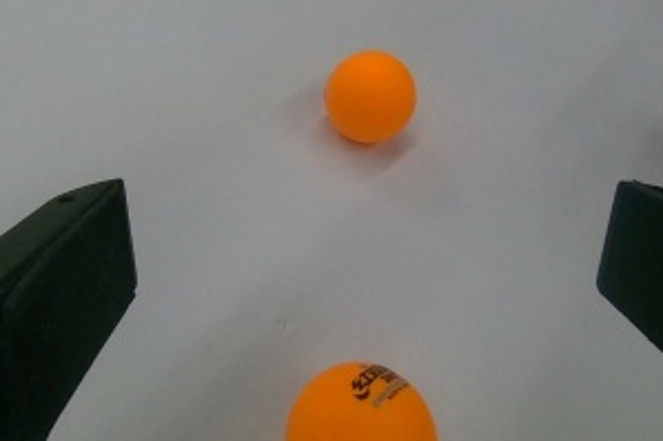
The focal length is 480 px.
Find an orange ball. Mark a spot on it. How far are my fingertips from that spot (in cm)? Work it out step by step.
Where the fingertips would meet: at (357, 199), depth ≈ 11.2 cm
Orange ball: at (358, 417), depth ≈ 11.5 cm
Forward = object depth − fingertip depth = 11.5 − 11.2 = 0.3 cm
Right of the fingertips ≈ 0.0 cm
Down from the fingertips ≈ 5.2 cm
Total distance = √(forward² + right² + down²) = √(0.3² + 0.0² + 5.2²) = 5.2 cm
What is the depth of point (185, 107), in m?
0.223
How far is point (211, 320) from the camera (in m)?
0.163
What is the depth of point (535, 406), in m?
0.161
